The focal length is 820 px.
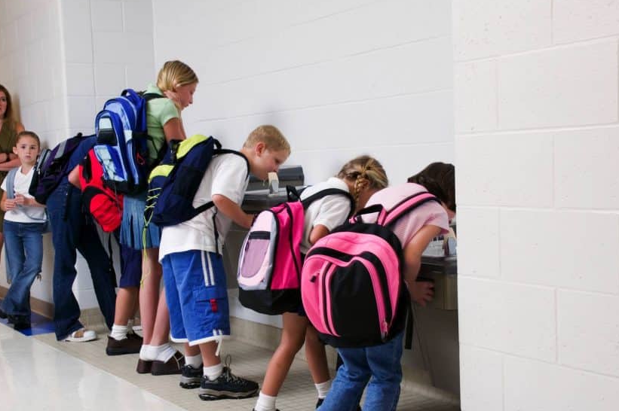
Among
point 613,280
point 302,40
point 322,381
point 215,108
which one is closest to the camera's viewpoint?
point 613,280

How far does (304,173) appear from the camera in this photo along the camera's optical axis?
408 centimetres

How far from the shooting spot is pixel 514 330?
7.37 ft

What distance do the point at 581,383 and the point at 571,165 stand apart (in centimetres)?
55

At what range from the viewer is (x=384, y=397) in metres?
2.58

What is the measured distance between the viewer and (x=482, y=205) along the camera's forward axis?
91.2 inches

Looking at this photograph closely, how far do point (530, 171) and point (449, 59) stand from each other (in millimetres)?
1152

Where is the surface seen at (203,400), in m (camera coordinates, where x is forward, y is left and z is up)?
(3.42, 0.45, -0.82)

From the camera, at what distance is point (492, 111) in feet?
7.43

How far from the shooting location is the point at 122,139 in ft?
13.0

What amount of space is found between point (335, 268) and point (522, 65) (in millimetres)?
778

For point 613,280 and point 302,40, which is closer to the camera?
point 613,280

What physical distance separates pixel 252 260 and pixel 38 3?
3.31 meters

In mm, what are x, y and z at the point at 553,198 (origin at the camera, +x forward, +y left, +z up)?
(2130, -628, 18)

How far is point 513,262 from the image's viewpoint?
2.24m

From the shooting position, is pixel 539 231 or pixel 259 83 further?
pixel 259 83

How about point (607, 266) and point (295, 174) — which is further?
point (295, 174)

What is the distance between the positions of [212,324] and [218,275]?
0.20m

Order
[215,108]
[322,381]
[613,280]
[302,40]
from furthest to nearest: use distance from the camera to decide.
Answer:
1. [215,108]
2. [302,40]
3. [322,381]
4. [613,280]

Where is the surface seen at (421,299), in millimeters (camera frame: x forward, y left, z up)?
(2706, -370, -309)

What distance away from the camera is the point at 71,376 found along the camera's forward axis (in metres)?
3.89

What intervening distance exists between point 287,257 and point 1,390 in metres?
1.73

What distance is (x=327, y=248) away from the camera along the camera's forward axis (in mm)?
2487
